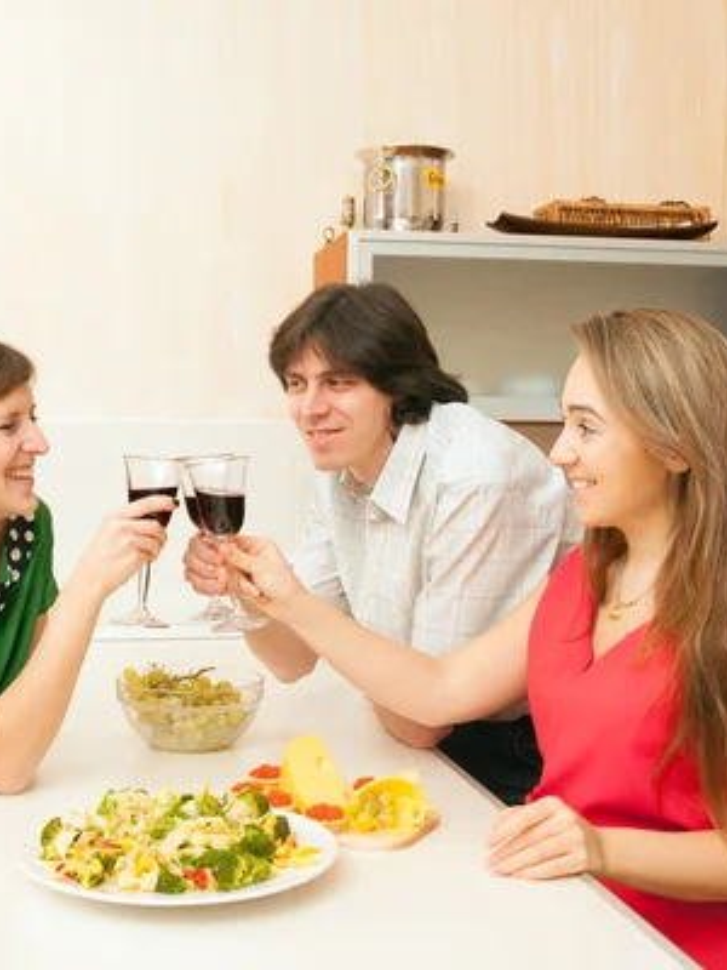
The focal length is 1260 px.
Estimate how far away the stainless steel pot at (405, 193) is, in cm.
289.8
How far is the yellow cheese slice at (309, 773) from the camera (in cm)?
139.3
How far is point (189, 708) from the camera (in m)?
1.61
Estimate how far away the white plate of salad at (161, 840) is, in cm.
114.2
